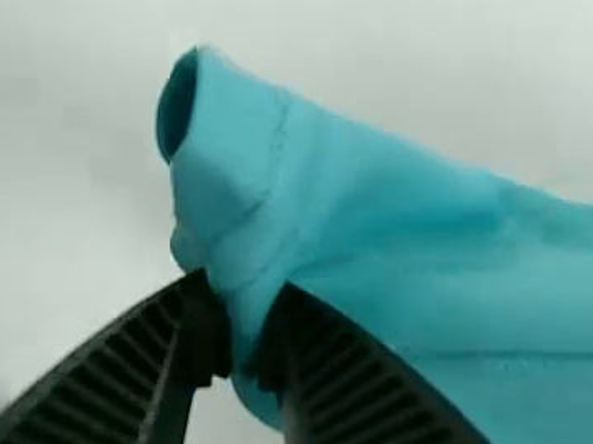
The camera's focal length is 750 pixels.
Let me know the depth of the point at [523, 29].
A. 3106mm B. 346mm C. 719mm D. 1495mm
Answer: B
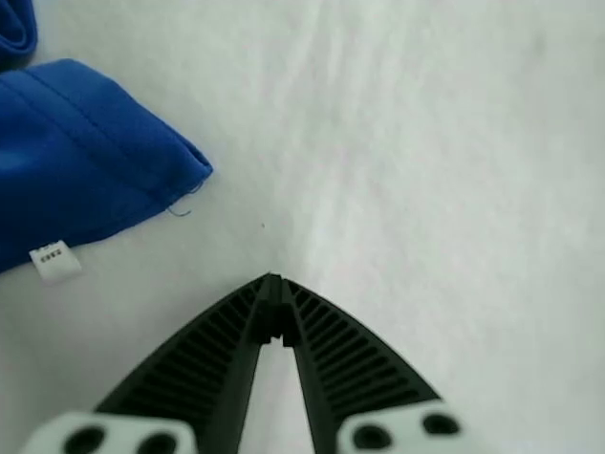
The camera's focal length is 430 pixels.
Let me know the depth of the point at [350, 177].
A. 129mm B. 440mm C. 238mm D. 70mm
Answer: A
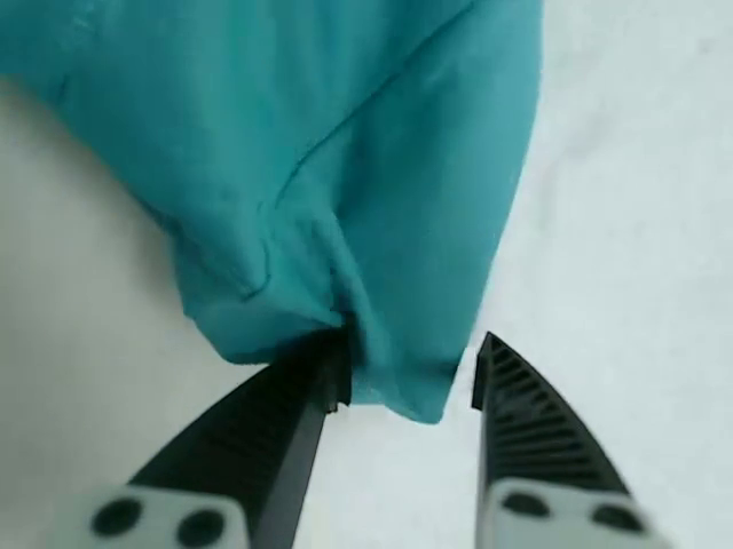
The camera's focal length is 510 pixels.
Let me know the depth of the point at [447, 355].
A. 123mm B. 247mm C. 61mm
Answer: A
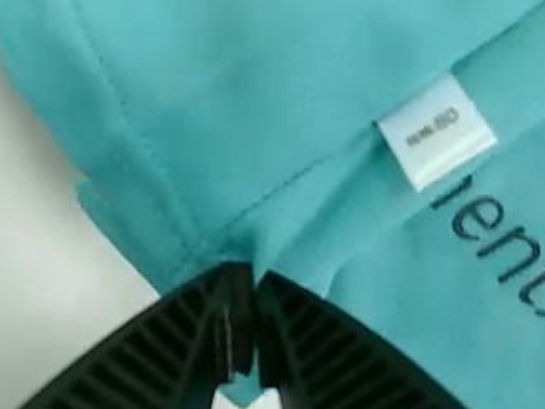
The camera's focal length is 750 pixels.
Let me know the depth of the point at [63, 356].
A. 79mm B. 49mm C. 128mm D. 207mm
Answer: D
